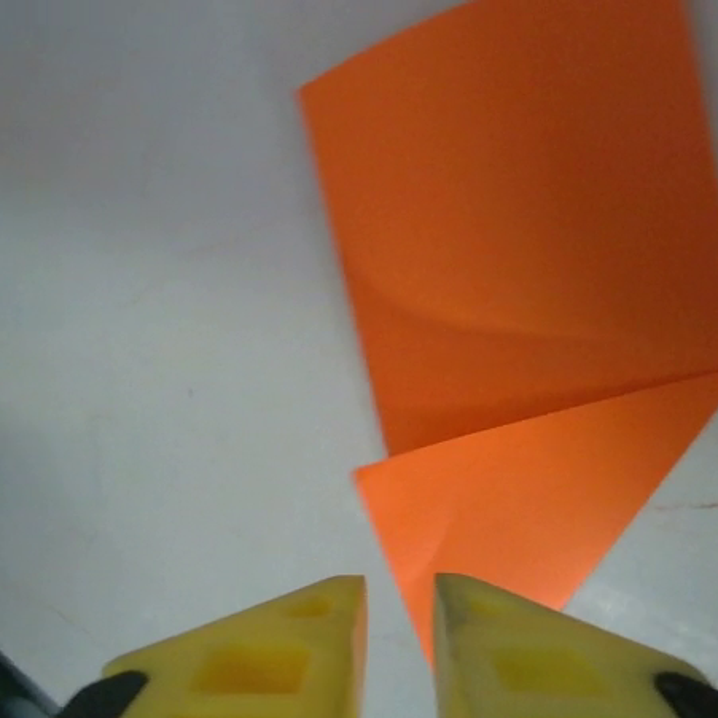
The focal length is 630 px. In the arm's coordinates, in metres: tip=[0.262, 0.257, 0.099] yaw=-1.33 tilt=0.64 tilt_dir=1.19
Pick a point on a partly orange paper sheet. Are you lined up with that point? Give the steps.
Partly orange paper sheet: pixel (519, 182)
Going straight down, the gripper lands at: (565, 480)
Error right in the picture ≈ -0.015 m
Error up in the picture ≈ 0.078 m
Picture right, in the arm's axes = (cos(yaw), sin(yaw)) = (cos(-1.33), sin(-1.33)) = (0.238, -0.971)
Picture up, in the arm's axes = (-sin(yaw), cos(yaw)) = (0.971, 0.238)
Move = error right * picture right + error up * picture up = -0.015 * (0.238, -0.971) + 0.078 * (0.971, 0.238) = (0.072, 0.033) m
Target = tip + move = (0.262, 0.257) + (0.072, 0.033) = (0.334, 0.290) m
Length of the move = sqrt(0.072^2 + 0.033^2) = 0.079 m
Lined up (within 0.02 m)? 0.079 >= 0.02, so no
